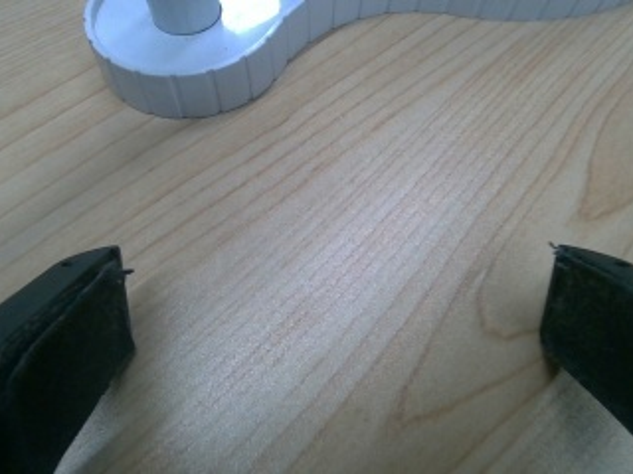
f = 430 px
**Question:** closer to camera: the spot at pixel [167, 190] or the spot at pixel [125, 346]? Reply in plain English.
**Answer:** The spot at pixel [167, 190] and the spot at pixel [125, 346] differ in depth, and the closer of them is the spot at pixel [125, 346].

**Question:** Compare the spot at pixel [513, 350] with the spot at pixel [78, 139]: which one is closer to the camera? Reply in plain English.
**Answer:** Between the spot at pixel [513, 350] and the spot at pixel [78, 139], the one more in the foreground is the spot at pixel [513, 350].

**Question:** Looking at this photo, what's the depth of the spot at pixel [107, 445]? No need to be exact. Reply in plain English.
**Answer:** Seen from the camera, the spot at pixel [107, 445] lies at a depth of 8 cm.

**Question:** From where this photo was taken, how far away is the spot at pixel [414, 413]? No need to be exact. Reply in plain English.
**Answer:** From the lens, the spot at pixel [414, 413] is about 9 cm away.

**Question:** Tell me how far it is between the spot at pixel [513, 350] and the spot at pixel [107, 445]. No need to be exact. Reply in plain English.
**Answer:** The distance from the spot at pixel [513, 350] to the spot at pixel [107, 445] is 9 cm.

